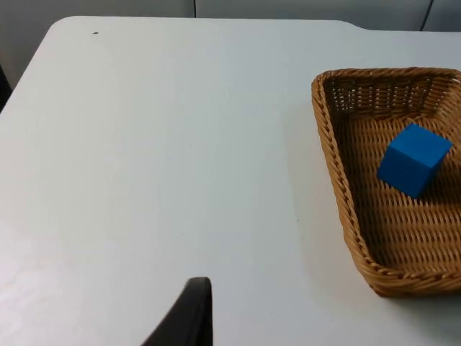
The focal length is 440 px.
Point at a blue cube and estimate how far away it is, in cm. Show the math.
Position in the image: (413, 158)
Edge pixels: (395, 187), (429, 131)
Span in the image = sqrt((429 - 395)**2 + (187 - 131)**2) = 66 px
Real span ~ 7.0 cm
Depth = focal length * real span / span in the image = 440 * 7.0 / 66 = 46.7 cm
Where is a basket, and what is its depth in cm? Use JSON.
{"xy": [334, 166], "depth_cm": 45.7}
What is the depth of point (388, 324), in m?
0.41
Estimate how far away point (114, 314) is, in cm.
42.3
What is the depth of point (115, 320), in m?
0.42
